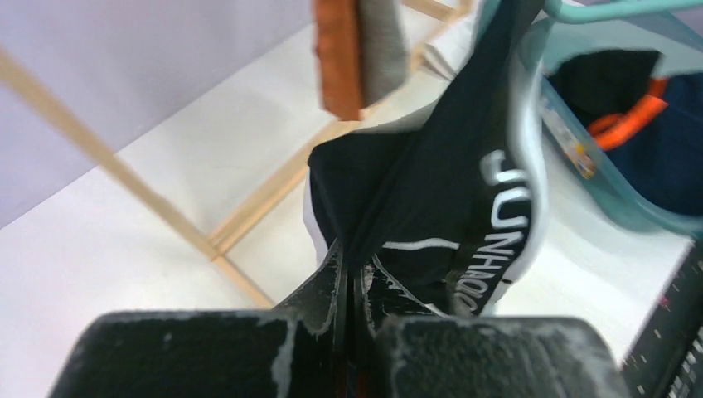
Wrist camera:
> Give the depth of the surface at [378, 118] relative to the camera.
The surface at [378, 118] is at a depth of 56.8 cm.
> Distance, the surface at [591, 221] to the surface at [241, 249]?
The surface at [591, 221] and the surface at [241, 249] are 46.2 cm apart.
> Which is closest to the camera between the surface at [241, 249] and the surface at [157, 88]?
Of the two, the surface at [241, 249] and the surface at [157, 88], the one nearest the camera is the surface at [241, 249].
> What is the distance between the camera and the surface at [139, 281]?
The surface at [139, 281] has a depth from the camera of 45.8 cm.
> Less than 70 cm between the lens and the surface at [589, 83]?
Yes
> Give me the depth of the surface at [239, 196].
Relative to the camera, the surface at [239, 196] sits at a depth of 51.3 cm.
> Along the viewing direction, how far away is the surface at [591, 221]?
In camera coordinates, the surface at [591, 221] has a depth of 46.7 cm.
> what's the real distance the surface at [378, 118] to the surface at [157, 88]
The surface at [378, 118] and the surface at [157, 88] are 34.9 cm apart.
